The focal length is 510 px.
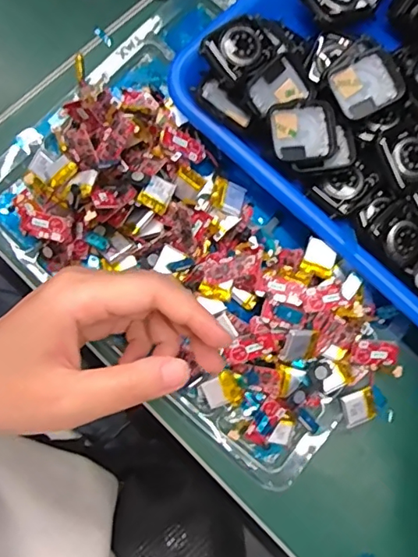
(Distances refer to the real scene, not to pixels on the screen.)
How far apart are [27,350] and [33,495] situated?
0.156 meters

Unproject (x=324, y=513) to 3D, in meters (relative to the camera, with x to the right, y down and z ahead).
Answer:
(0.069, 0.139, 0.321)

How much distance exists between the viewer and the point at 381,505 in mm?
321

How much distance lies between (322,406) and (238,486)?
0.068 m

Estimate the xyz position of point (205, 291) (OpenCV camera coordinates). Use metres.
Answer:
(-0.002, 0.007, 0.305)

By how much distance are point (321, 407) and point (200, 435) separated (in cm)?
7.3

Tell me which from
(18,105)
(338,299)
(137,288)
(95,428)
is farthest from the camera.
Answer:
(95,428)

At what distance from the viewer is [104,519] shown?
350 millimetres

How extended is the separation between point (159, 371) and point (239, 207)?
0.126m

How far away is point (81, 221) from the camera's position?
1.025 feet

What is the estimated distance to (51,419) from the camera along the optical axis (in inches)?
8.82

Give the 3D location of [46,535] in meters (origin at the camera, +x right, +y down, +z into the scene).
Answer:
(-0.094, 0.147, 0.313)

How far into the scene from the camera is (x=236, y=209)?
0.315m

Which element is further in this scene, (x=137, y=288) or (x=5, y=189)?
(x=5, y=189)

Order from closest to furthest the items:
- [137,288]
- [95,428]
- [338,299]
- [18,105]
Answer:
[137,288], [338,299], [18,105], [95,428]

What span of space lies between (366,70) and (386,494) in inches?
10.12

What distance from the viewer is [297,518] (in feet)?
1.050

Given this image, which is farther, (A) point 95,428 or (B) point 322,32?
(A) point 95,428

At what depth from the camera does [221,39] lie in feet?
0.965

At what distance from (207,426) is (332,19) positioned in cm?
26.3

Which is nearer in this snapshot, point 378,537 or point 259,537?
point 378,537

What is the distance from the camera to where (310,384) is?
11.93 inches

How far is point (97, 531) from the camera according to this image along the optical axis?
337 millimetres
